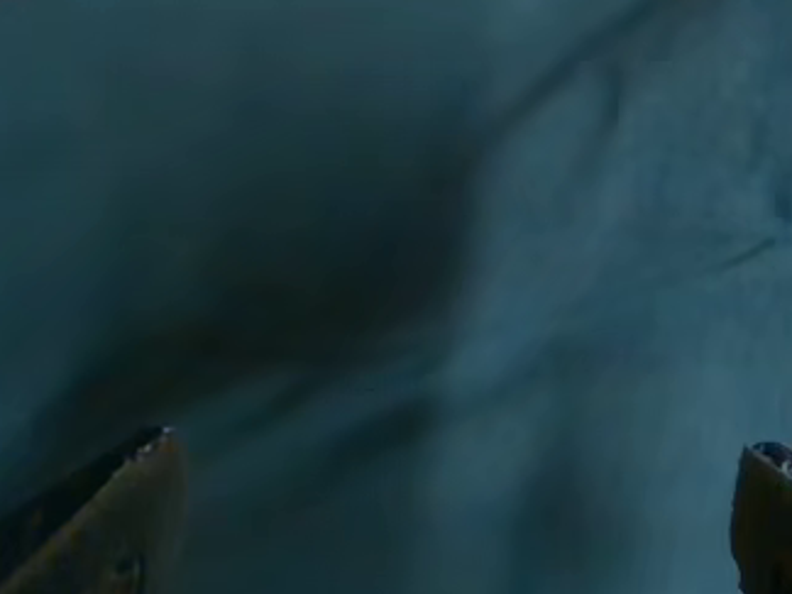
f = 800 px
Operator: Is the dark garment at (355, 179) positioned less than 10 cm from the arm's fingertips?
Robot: yes
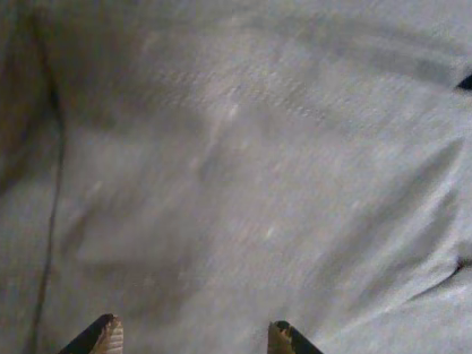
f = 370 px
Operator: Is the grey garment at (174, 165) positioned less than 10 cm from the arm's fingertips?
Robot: yes
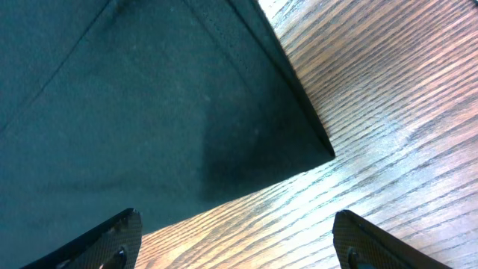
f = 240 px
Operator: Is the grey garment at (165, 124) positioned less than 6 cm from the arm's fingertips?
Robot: no
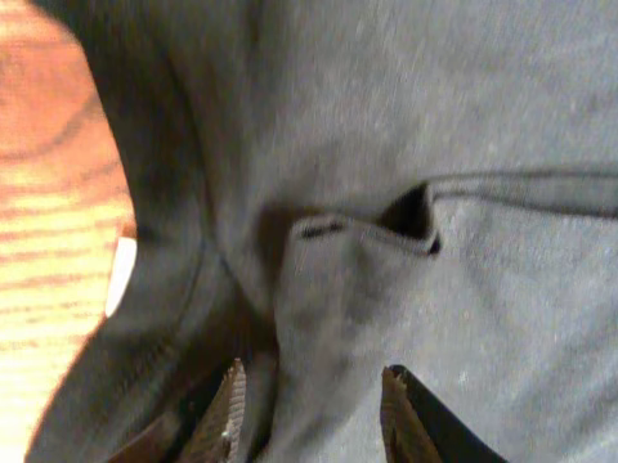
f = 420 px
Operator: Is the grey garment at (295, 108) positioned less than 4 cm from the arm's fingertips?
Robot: no
